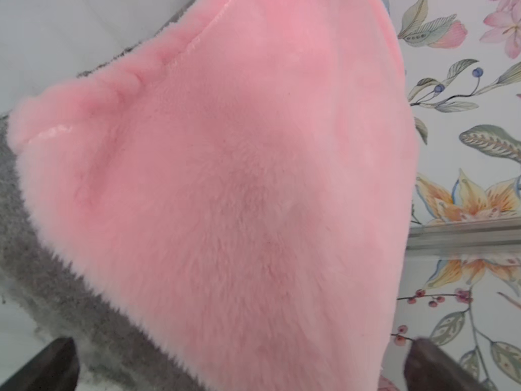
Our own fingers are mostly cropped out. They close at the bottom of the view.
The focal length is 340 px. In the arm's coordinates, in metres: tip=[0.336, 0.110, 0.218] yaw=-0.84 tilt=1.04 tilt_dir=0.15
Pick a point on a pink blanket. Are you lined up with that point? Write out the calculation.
Pink blanket: pixel (227, 170)
Spot straight below the gripper: (43, 320)
Gap right in the image ≈ 0.016 m
Gap up in the image ≈ 0.063 m
Image right, in the arm's axes = (cos(yaw), sin(yaw)) = (cos(-0.84), sin(-0.84)) = (0.667, -0.745)
Image up, in the arm's axes = (-sin(yaw), cos(yaw)) = (0.745, 0.667)
Move = gap right × image right + gap up × image up = 0.016 × (0.667, -0.745) + 0.063 × (0.745, 0.667) = (0.058, 0.030) m
Target = tip + move = (0.336, 0.110) + (0.058, 0.030) = (0.394, 0.140) m
Length of the move = √(0.058² + 0.030²) = 0.065 m
Lined up (within 0.02 m)? 0.065 ≥ 0.02, so no
